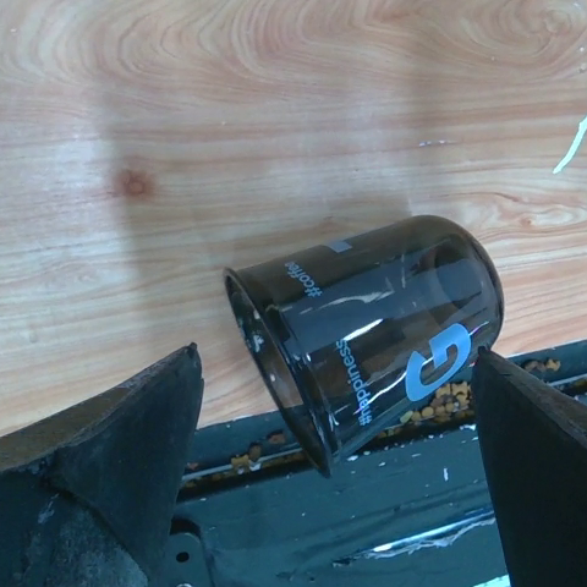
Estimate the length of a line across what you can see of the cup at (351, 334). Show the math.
Real size ≈ 11.0 cm
Edges: (263, 379), (493, 264)
Size in the image = √((493 − 263)² + (379 − 264)²) = 257 px
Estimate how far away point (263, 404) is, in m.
0.257
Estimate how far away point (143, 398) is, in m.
0.103
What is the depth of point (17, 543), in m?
0.062
